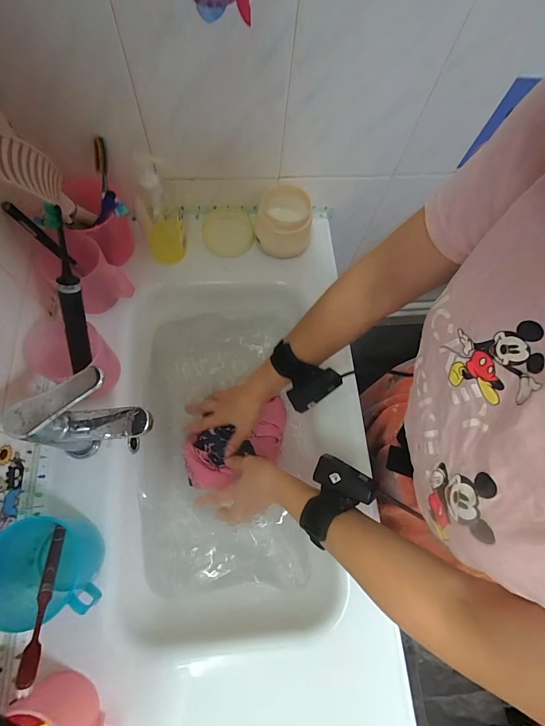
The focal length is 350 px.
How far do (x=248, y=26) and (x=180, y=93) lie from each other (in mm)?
121

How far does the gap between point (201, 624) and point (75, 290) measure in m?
0.452

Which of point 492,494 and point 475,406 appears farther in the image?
point 475,406

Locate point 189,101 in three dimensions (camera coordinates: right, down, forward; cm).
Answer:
(-11.3, -35.4, 46.9)

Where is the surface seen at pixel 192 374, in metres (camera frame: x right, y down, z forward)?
(-0.139, 0.020, 0.596)

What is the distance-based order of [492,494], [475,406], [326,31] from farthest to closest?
[326,31], [475,406], [492,494]

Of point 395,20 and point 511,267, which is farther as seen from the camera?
point 395,20

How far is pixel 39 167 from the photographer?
42.9 centimetres

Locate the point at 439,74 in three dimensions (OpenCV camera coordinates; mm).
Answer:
(220, -382, 469)

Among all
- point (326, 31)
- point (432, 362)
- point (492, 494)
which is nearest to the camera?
point (492, 494)

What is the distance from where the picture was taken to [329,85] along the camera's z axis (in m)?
0.453

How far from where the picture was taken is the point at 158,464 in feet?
1.762

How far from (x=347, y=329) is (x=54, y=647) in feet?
1.658

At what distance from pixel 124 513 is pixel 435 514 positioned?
42.0 cm

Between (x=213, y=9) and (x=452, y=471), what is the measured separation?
1.668 ft

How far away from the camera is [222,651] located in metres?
0.426

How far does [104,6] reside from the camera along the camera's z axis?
1.155 ft

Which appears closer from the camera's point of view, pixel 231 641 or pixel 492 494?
pixel 492 494

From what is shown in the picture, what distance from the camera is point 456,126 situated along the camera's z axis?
0.529 metres

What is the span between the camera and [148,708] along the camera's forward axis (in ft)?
1.285

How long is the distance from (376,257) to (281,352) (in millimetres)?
171

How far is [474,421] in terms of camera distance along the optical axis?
0.247m

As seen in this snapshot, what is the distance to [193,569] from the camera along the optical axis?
0.493 m
